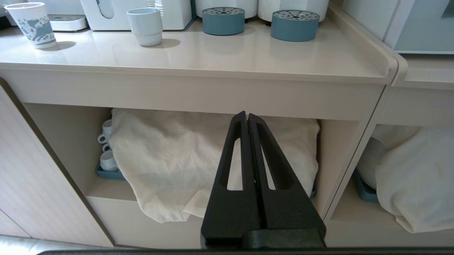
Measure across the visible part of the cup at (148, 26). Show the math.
True size ≈ 7.2 cm
Endpoints: (131, 29), (161, 24)
Size in pixels = √((161 - 131)² + (29 - 24)²) = 30 px
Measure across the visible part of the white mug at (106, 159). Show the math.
True size ≈ 7.7 cm
Endpoints: (103, 152), (111, 171)
Size in pixels = √((111 - 103)² + (171 - 152)²) = 21 px
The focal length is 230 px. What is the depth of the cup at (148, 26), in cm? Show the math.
Depth = focal length × true size / size in pixels = 230 × 7.2 / 30 = 55.2 cm
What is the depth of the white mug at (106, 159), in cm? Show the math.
Depth = focal length × true size / size in pixels = 230 × 7.7 / 21 = 84.3 cm
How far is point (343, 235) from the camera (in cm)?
78.9
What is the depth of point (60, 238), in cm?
111.0
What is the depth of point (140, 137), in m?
0.81
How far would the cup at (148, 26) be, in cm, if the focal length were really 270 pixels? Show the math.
Depth = focal length × true size / size in pixels = 270 × 7.2 / 30 = 64.8 cm
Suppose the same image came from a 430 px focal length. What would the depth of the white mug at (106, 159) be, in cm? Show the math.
Depth = focal length × true size / size in pixels = 430 × 7.7 / 21 = 157.7 cm
